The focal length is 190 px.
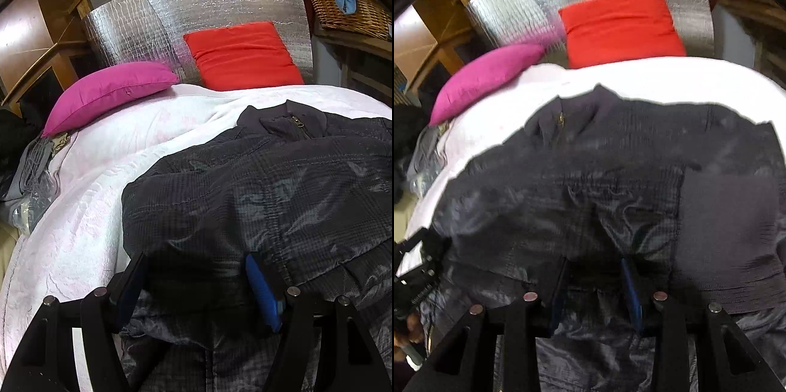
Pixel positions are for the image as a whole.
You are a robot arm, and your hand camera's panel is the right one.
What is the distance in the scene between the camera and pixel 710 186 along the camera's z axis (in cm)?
10.7

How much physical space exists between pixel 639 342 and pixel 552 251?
0.084 metres

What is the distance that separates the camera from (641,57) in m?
0.388

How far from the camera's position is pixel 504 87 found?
1.279 ft

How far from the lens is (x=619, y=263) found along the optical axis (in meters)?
0.110

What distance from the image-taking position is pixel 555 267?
101mm

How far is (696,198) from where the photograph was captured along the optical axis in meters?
0.108

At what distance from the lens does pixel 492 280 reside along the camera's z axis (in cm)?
13.2

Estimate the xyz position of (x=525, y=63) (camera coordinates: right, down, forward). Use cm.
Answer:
(-18.8, -39.5, 41.7)

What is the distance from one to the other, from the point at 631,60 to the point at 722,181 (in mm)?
428

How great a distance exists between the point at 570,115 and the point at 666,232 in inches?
7.52

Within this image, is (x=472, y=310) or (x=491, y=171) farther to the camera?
(x=491, y=171)

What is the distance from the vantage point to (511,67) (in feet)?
1.158

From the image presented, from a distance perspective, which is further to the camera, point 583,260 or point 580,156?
point 580,156

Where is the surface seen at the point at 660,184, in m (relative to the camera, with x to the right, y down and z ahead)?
(0.049, -0.009, 0.122)

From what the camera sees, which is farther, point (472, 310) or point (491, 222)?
point (491, 222)

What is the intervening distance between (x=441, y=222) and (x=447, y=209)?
0.070 feet
